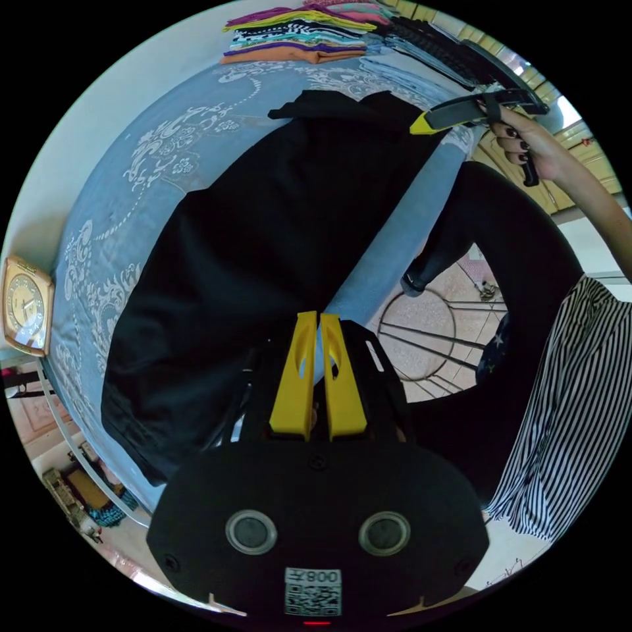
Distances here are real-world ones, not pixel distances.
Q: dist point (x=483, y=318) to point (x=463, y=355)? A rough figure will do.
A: about 20 inches
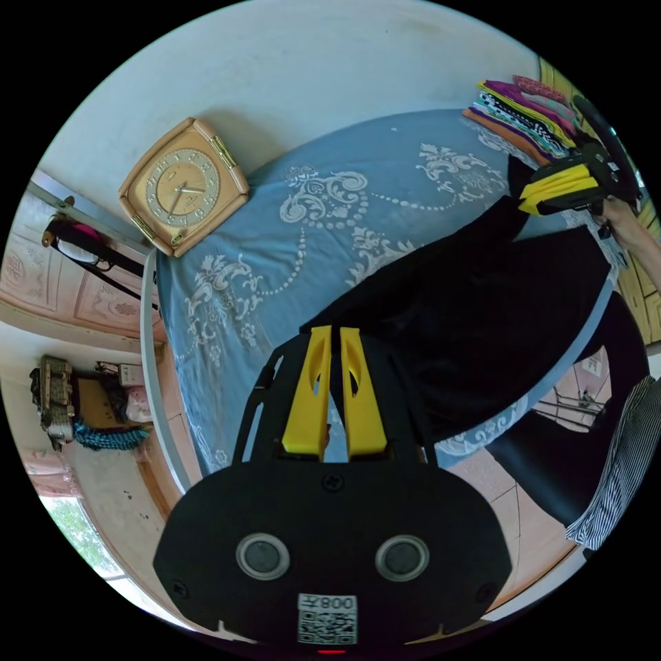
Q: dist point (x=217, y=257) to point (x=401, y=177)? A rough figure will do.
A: about 40 inches
